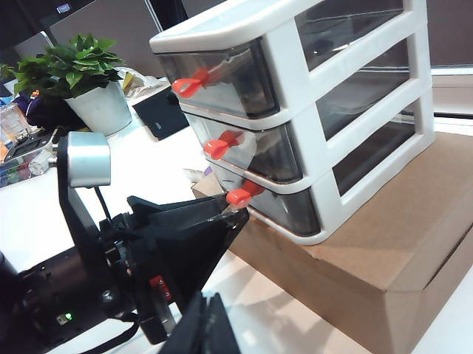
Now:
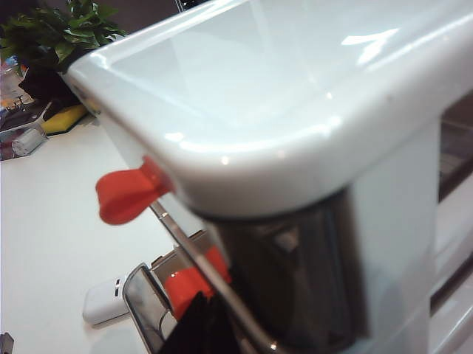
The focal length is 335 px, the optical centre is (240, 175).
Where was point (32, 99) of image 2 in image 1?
[38, 129]
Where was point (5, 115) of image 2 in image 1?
[14, 145]
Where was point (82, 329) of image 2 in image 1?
hidden
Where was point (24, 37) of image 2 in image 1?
[36, 71]
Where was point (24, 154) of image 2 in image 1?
[40, 173]
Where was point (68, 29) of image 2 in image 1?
[76, 60]
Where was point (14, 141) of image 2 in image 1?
[30, 162]
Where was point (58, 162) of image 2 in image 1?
hidden
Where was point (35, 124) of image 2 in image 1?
[46, 147]
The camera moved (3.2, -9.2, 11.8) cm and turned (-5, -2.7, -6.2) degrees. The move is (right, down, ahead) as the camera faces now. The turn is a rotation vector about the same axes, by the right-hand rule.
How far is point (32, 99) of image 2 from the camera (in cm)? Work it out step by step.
In image 1: (38, 129)
Lens distortion: small
Corrected for the turn = (38, 129) rotated by (5, 2.7, 6.2) degrees = (63, 80)
Disparity in x = 63 − 32 = 31 px
Pixels from centre = 63 − 240 = -177 px
Depth = (focal length × move right − pixels from centre × move ahead) ÷ disparity = (335 × 3.2 − (-177) × 11.8) ÷ 31 = (1072 − (-2088.6)) ÷ 31 = 3160.6 ÷ 31 = 102.0 cm
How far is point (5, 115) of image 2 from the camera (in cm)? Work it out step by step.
In image 1: (14, 145)
Lens distortion: small
Corrected for the turn = (14, 145) rotated by (5, 2.7, 6.2) degrees = (39, 93)
Disparity in x = 39 − 5 = 34 px
Pixels from centre = 39 − 240 = -201 px
Depth = (focal length × move right − pixels from centre × move ahead) ÷ disparity = (335 × 3.2 − (-201) × 11.8) ÷ 34 = (1072 − (-2371.8)) ÷ 34 = 3443.8 ÷ 34 = 101.3 cm
